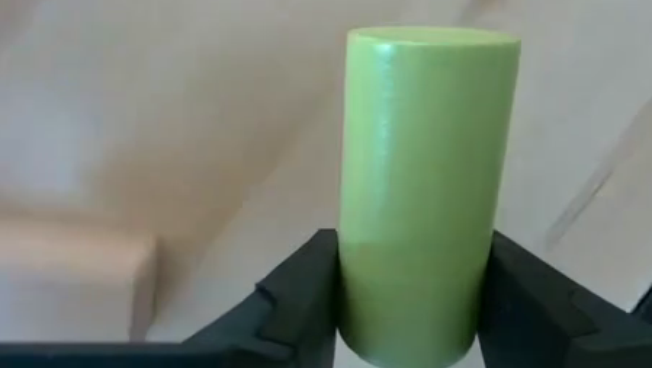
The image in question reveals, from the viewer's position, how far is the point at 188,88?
5.51 inches

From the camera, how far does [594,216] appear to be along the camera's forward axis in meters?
0.165

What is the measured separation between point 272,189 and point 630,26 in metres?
0.133

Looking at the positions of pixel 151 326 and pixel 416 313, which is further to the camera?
pixel 151 326

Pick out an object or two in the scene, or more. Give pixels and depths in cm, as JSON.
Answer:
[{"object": "light green cylinder", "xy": [424, 189], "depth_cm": 7.5}]

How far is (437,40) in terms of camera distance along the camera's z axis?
0.237ft

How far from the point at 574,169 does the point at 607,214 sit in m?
0.024

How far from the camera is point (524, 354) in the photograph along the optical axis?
0.073 metres

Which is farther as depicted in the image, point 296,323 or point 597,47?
point 597,47

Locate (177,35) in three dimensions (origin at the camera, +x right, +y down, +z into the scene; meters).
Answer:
(-0.042, -0.042, 0.137)

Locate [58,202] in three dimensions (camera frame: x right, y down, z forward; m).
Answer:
(-0.078, 0.005, 0.143)

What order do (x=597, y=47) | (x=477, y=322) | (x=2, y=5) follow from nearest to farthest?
1. (x=477, y=322)
2. (x=2, y=5)
3. (x=597, y=47)

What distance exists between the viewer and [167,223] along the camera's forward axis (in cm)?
14.8

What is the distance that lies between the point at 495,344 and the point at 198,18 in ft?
0.375

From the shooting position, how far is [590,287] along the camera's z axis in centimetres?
17.1

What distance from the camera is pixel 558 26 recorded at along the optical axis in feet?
0.486

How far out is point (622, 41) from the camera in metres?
0.151

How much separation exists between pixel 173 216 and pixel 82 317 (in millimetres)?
37
